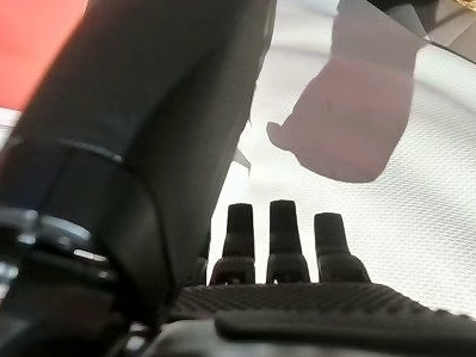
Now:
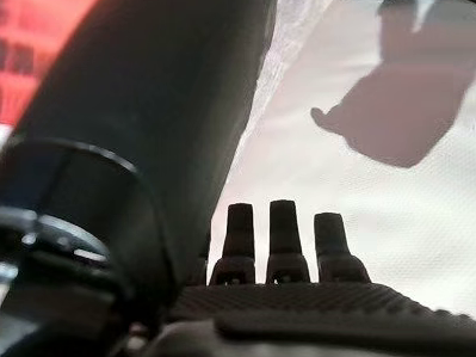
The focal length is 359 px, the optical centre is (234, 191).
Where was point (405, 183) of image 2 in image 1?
[285, 158]
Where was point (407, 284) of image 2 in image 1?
hidden
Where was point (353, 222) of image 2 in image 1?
[245, 194]
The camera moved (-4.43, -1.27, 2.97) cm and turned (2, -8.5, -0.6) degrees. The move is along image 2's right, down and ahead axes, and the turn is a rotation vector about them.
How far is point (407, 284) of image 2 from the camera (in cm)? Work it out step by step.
Same point in image 1: hidden, so can't triangulate
Depth by eye: about 28.2 cm
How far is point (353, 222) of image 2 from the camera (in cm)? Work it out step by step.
Same point in image 1: (245, 194)
Lens distortion: small
Without the rotation = (245, 194) rotated by (-2, 8.5, 0.6) degrees = (299, 207)
Parallax in x = 299 - 353 = -54 px
Pixels from centre = 299 - 234 = 65 px
Depth = (focal length * move right - pixels from centre * move ahead) / parallax = (359 * (-4.43) - 65 * 2.97) / (-54) = (-1590.37 - 193.05) / (-54) = -1783.42 / (-54) = 33.0 cm
